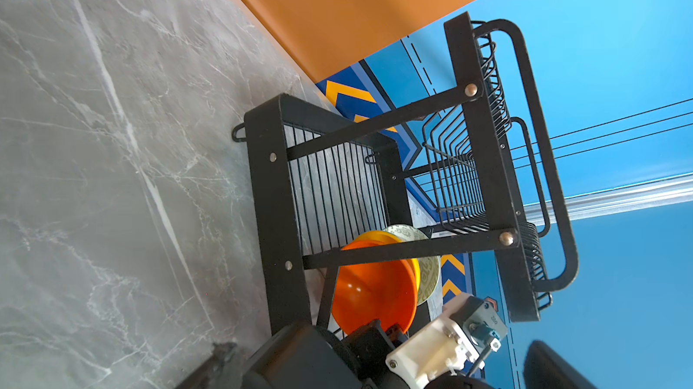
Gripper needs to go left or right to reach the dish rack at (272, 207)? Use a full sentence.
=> Aligning the TCP with the dish rack at (272, 207) requires a shift to the left.
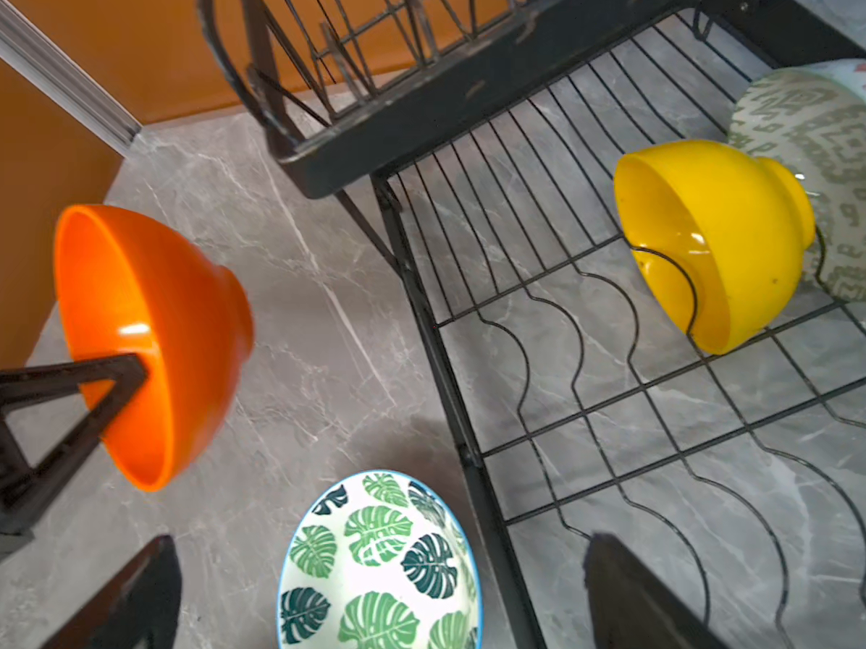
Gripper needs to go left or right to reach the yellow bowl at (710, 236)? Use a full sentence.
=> Aligning the TCP with the yellow bowl at (710, 236) requires a shift to the right.
